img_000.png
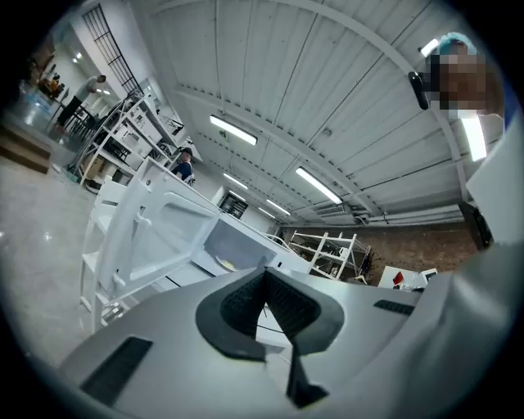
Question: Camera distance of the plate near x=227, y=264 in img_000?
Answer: It's roughly 1.7 feet from the lens.

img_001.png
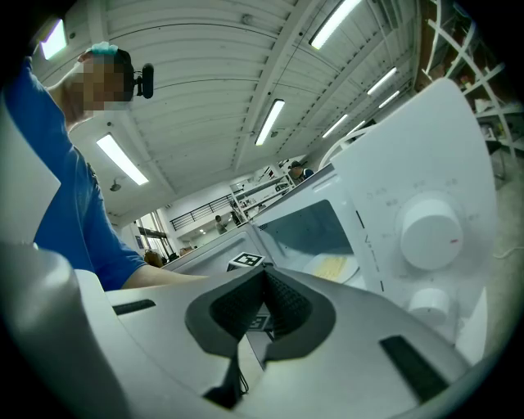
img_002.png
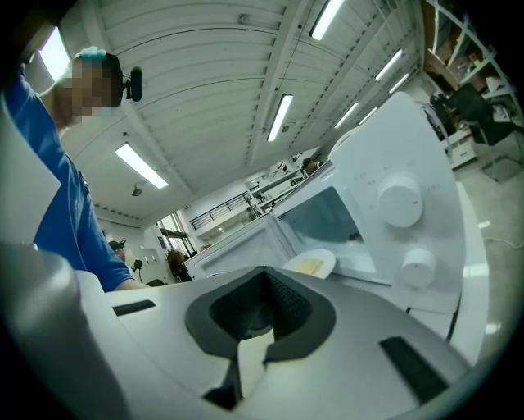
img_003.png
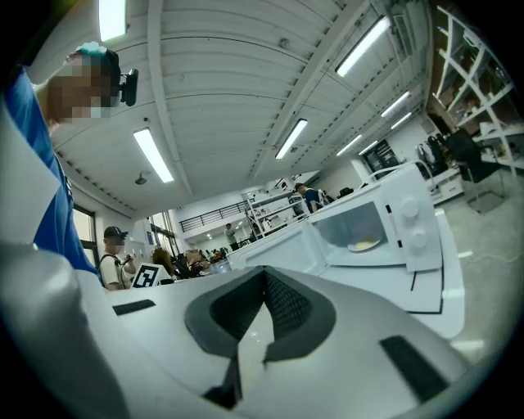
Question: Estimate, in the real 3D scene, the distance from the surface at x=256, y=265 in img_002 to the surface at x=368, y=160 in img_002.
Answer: That's roughly 1.3 feet.

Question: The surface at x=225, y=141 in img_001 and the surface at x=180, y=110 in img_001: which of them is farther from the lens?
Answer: I'd go with the surface at x=225, y=141 in img_001.

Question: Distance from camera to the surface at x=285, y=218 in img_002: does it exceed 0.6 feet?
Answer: Yes

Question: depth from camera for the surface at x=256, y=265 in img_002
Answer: It's about 1.3 feet away.

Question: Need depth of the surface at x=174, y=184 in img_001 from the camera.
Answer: Estimated at 9.1 feet.

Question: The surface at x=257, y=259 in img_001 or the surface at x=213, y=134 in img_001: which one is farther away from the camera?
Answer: The surface at x=213, y=134 in img_001, I'd say.

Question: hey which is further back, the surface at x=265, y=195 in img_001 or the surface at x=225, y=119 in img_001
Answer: I'd go with the surface at x=265, y=195 in img_001.

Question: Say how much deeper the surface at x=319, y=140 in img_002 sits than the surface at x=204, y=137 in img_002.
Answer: Close to 7.4 feet.

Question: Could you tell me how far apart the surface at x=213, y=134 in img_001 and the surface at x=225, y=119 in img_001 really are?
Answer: Looks like 1.3 feet.

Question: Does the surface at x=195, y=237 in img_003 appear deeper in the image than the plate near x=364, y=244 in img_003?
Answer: Yes

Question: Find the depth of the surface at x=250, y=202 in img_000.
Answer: Somewhere near 14.9 feet.

